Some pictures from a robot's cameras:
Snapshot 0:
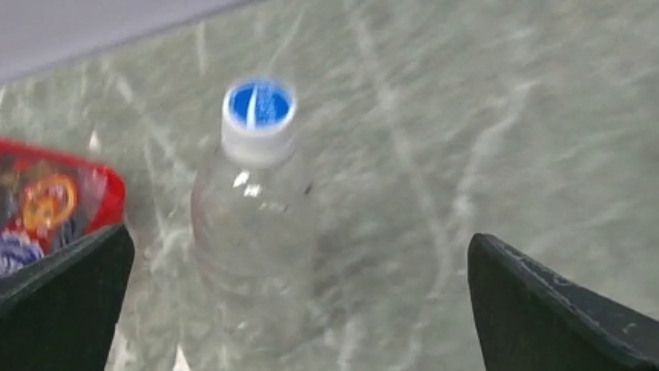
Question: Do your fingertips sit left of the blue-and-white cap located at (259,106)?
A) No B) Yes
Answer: A

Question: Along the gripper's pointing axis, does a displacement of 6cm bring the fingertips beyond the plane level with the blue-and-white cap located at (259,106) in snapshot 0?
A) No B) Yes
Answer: A

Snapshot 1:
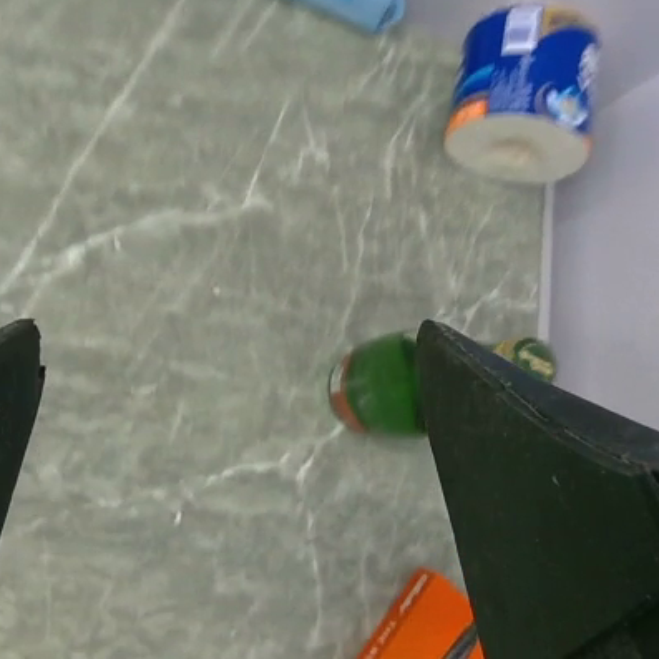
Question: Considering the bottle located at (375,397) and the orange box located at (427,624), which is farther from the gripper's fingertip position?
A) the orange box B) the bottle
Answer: A

